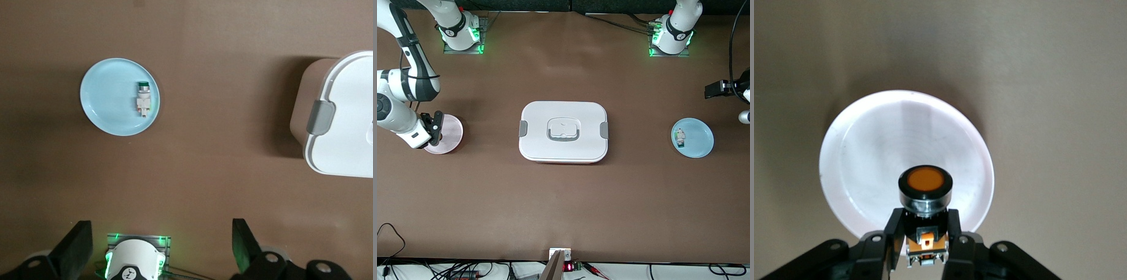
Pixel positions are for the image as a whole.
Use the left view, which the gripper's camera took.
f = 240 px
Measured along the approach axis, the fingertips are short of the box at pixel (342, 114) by 27.2 centimeters.
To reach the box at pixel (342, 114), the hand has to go right.
